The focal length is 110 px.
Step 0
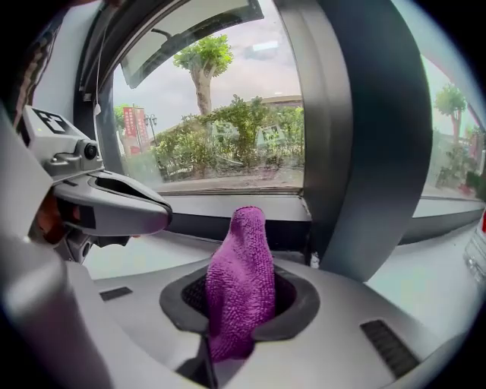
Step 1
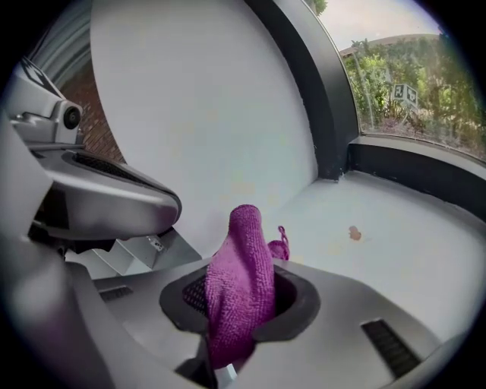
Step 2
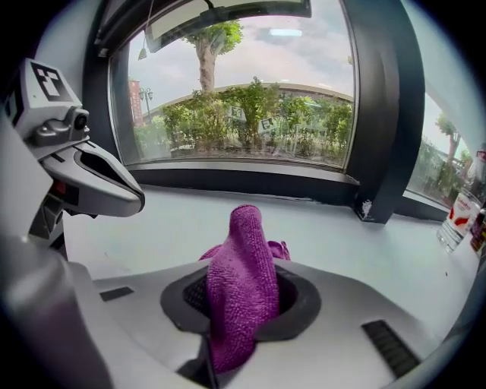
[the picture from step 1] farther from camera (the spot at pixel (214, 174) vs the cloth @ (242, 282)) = the spot at pixel (214, 174)
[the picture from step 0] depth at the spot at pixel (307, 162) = 5.3in
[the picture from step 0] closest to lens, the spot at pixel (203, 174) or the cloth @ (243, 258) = the cloth @ (243, 258)
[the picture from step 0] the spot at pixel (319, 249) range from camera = 3.2in
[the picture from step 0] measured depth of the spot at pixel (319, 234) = 3.4in
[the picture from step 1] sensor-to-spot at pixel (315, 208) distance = 5.8in
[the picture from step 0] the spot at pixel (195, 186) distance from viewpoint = 9.9in
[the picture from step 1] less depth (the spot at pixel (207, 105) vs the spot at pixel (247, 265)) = the spot at pixel (247, 265)
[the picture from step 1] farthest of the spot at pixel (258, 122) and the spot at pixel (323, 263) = the spot at pixel (258, 122)
